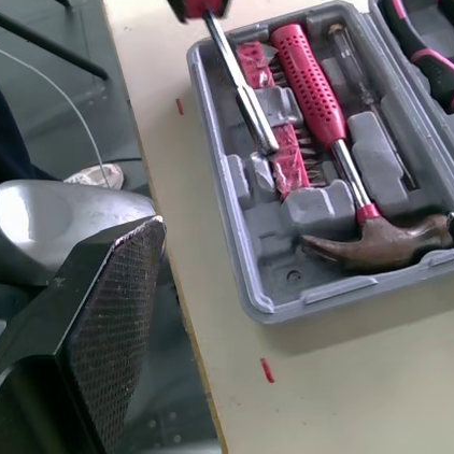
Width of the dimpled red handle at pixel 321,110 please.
Roughly 0.9 inches.
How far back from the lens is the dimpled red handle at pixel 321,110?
Roughly 9.7 inches.
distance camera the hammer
Roughly 8.0 inches.
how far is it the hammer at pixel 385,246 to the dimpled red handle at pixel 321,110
Roughly 3.6 inches.
